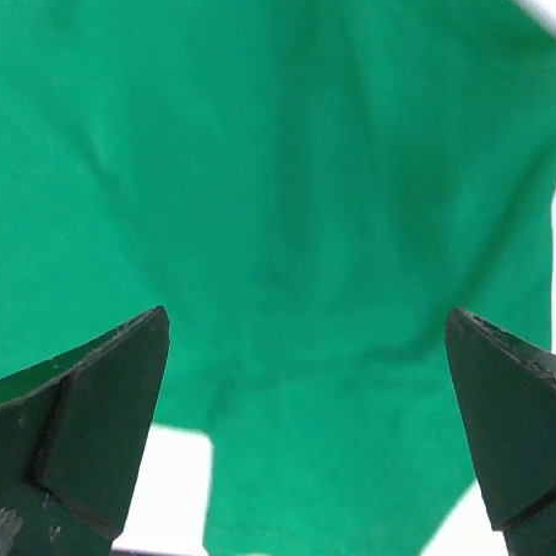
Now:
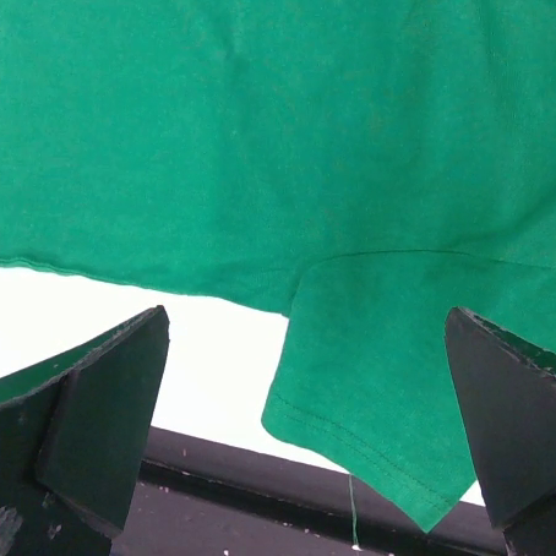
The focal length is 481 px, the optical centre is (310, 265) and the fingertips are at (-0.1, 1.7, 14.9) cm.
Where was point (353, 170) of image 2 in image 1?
[249, 291]
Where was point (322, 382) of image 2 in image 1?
[256, 497]
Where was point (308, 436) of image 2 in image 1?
[250, 543]
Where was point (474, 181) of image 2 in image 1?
[376, 298]
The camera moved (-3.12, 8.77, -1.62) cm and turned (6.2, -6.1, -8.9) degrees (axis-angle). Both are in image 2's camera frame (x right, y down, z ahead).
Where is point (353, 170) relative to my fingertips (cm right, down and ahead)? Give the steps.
Match in image 1: (249, 291)
Lens distortion: small
Corrected for the turn = (249, 291) rotated by (-6.2, 6.1, 8.9) degrees = (293, 337)
Disparity in y = 337 - 170 = 167 px
Pixels from centre = 337 - 265 = 72 px
Depth = (focal length * move down - pixels from centre * move ahead) / disparity = (481 * 8.77 - 72 * (-1.62)) / 167 = (4218.37 - (-116.64)) / 167 = 4335.01 / 167 = 26.0 cm
Right of the camera = (x - centre x) * depth / focal length = (353 - 310) * 26.0 / 481 = 2.3 cm
Down from the camera = (y - centre y) * depth / focal length = (170 - 265) * 26.0 / 481 = -5.1 cm
Offset = (right, down, depth) - fingertips = (2.3, -5.1, 26.0) - (-0.1, 1.7, 14.9) = (2.4, -6.8, 11.1) cm
Is that point where the fingertips would close? no
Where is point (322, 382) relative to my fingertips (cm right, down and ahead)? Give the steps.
Match in image 1: (256, 497)
Lens distortion: small
Corrected for the turn = (256, 497) rotated by (-6.2, 6.1, 8.9) degrees = (265, 554)
Disparity in y = 554 - 382 = 172 px
Pixels from centre = 554 - 265 = 289 px
Depth = (focal length * move down - pixels from centre * move ahead) / disparity = (481 * 8.77 - 289 * (-1.62)) / 172 = (4218.37 - (-468.18)) / 172 = 4686.55 / 172 = 27.2 cm
Right of the camera = (x - centre x) * depth / focal length = (322 - 310) * 27.2 / 481 = 0.7 cm
Down from the camera = (y - centre y) * depth / focal length = (382 - 265) * 27.2 / 481 = 6.6 cm
Offset = (right, down, depth) - fingertips = (0.7, 6.6, 27.2) - (-0.1, 1.7, 14.9) = (0.8, 4.9, 12.3) cm
Is that point where the fingertips would close? no
